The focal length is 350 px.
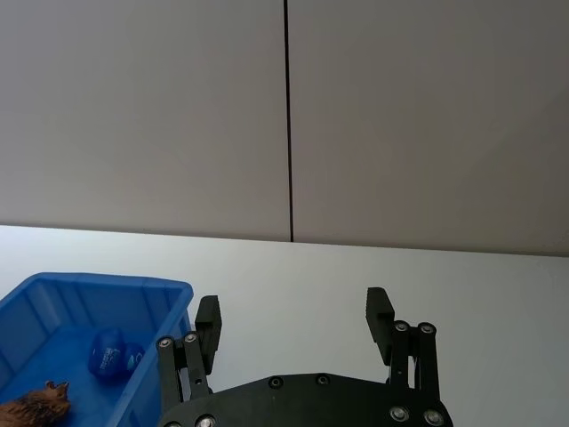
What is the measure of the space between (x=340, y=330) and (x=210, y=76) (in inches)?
13.30

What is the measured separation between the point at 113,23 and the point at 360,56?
0.299m

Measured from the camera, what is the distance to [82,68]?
45.1 cm

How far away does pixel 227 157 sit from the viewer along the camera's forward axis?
48.0 centimetres

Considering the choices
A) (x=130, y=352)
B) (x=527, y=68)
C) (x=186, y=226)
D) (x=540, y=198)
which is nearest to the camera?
(x=130, y=352)

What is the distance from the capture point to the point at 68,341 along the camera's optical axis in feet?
1.203

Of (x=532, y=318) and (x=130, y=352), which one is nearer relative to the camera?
(x=130, y=352)

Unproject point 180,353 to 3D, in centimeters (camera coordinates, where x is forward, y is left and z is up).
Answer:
(14.5, 4.2, -5.8)

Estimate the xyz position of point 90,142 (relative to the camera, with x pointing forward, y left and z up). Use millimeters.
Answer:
(499, 276, 102)

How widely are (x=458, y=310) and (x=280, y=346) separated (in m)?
0.205

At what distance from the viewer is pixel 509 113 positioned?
15.84 inches

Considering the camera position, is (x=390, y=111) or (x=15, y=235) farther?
(x=15, y=235)

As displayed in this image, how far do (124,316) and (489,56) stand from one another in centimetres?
48.0

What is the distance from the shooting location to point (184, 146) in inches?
18.95

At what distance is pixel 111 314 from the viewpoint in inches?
14.34

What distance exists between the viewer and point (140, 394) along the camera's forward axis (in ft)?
0.813

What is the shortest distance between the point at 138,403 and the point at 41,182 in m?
0.437

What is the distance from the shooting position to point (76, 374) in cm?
33.3

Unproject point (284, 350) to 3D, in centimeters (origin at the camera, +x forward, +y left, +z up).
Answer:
(35.4, -0.1, -13.8)

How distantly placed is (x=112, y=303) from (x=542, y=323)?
0.455 meters

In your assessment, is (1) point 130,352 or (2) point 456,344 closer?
(1) point 130,352

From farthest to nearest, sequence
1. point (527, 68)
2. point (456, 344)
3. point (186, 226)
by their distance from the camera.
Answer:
point (186, 226)
point (527, 68)
point (456, 344)

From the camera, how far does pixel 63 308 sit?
0.370m
